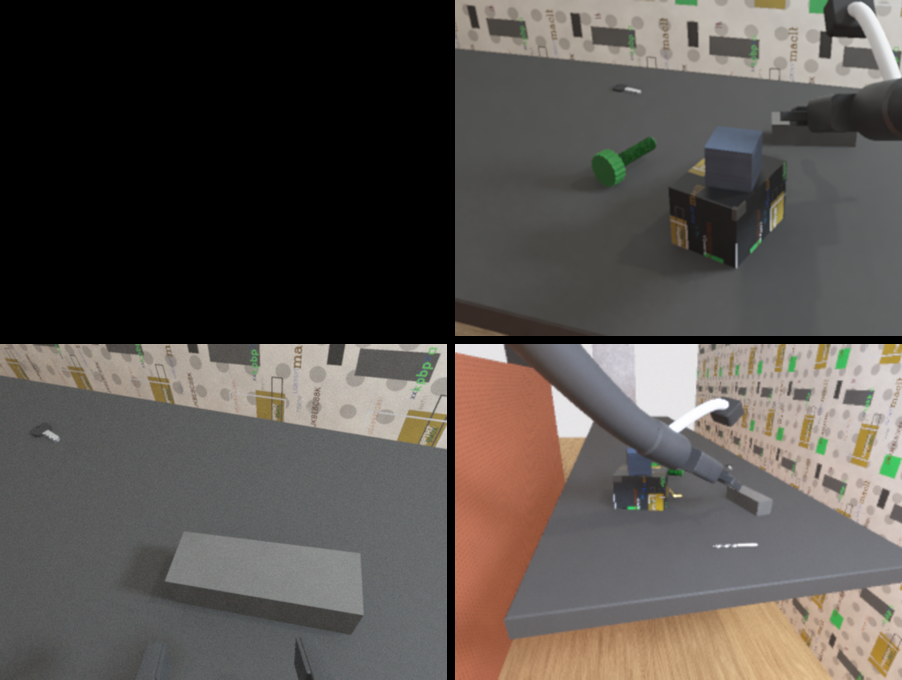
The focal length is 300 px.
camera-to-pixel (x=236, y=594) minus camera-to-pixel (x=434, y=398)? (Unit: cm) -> -26
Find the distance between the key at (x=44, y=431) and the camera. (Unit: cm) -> 31
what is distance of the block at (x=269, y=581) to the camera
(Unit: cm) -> 15
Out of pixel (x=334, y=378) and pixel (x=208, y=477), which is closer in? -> pixel (x=208, y=477)
